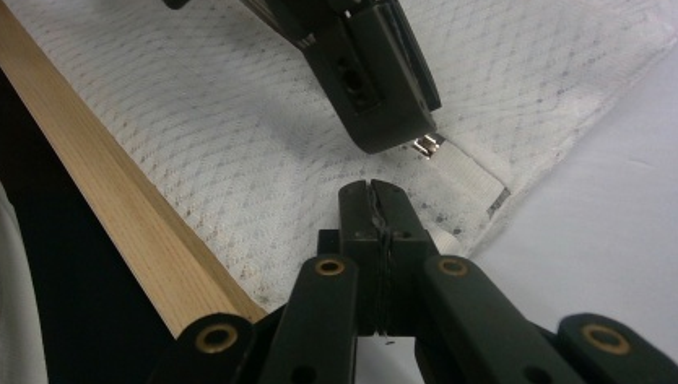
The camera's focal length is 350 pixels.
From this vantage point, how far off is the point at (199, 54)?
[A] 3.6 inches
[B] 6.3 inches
B
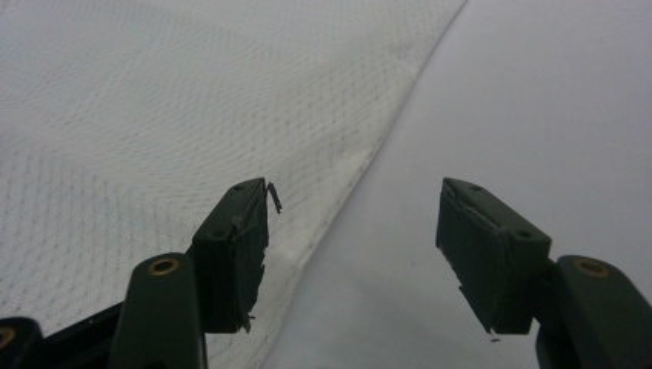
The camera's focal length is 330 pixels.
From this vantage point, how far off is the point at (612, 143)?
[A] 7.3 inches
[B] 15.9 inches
A
